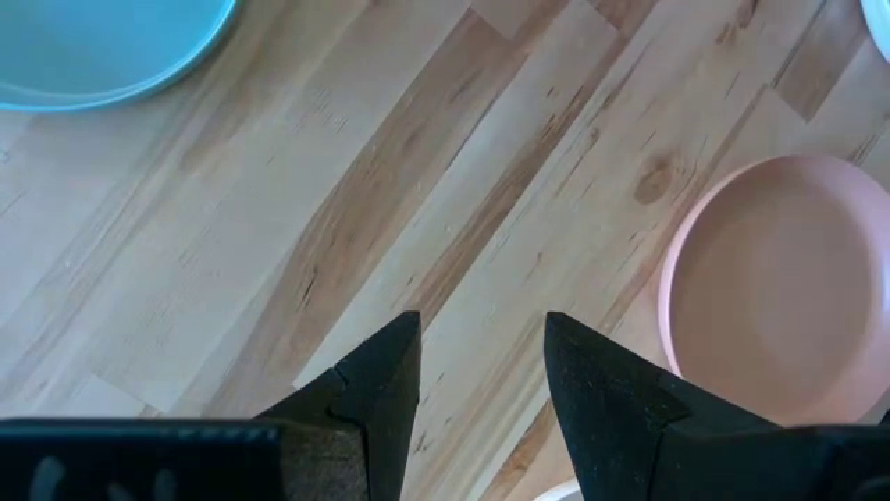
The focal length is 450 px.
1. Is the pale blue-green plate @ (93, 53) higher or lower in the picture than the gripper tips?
higher
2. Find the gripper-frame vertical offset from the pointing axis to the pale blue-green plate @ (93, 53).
up 7 cm
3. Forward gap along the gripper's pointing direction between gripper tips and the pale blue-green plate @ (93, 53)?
14 cm
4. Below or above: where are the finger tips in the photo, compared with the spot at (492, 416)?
above
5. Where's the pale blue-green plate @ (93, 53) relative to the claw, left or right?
left
